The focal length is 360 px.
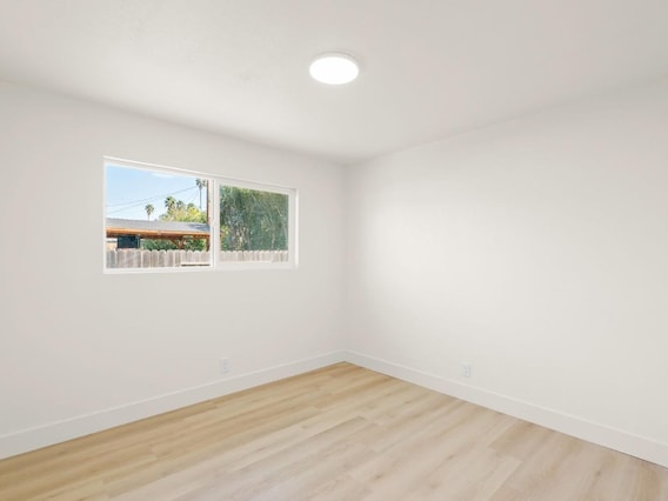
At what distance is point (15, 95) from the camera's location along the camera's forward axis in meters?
2.42

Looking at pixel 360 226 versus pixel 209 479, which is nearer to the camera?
pixel 209 479

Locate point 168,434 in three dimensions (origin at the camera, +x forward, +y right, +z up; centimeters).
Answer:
(269, -124, -138)

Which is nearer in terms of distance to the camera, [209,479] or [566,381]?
[209,479]

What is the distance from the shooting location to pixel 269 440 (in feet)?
8.54

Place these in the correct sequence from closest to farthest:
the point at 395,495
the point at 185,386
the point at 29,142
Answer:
the point at 395,495 < the point at 29,142 < the point at 185,386

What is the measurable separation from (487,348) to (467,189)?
1.47 meters

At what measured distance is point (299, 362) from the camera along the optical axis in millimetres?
4049

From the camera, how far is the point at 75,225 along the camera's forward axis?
8.68ft

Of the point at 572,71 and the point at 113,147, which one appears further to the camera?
the point at 113,147

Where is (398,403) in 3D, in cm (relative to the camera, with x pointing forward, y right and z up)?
(326, 59, -140)

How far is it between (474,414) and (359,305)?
180 centimetres

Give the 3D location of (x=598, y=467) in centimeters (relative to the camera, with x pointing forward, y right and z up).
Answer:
(227, 168, -138)

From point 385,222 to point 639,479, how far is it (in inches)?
114

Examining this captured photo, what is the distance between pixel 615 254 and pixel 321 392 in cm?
271

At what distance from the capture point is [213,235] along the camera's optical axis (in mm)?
3465

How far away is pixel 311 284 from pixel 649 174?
3.14 metres

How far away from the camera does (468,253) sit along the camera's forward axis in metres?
3.35

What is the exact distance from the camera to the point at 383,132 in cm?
335

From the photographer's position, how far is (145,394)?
2.97 meters

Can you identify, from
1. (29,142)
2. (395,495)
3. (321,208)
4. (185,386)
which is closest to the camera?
(395,495)

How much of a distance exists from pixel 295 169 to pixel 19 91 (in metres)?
2.35

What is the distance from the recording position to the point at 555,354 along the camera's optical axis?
2779 mm
